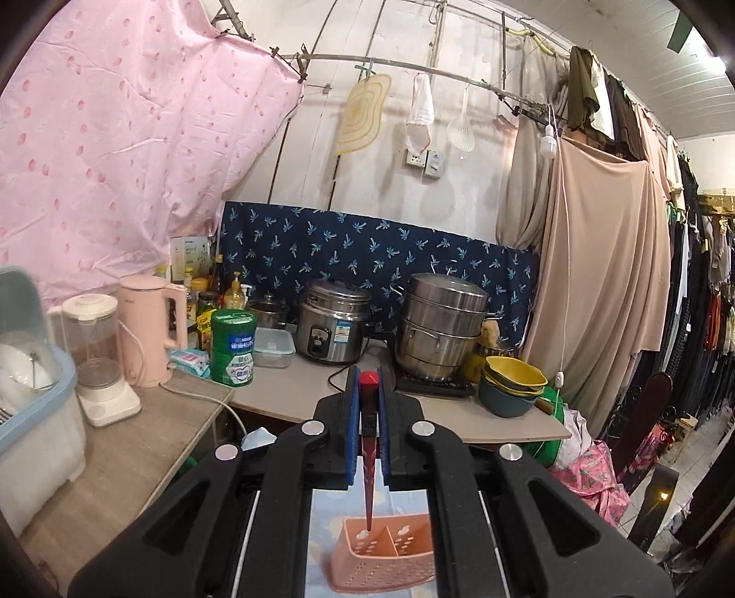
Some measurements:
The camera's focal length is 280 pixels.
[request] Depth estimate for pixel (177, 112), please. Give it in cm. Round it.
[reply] 58 cm
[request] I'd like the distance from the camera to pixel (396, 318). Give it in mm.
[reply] 1243 mm
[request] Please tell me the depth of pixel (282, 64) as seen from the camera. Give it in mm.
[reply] 852 mm
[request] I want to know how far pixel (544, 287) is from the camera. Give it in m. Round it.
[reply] 1.06 m
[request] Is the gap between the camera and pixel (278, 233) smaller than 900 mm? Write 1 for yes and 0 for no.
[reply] 0
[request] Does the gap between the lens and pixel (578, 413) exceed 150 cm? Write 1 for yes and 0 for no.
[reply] 0
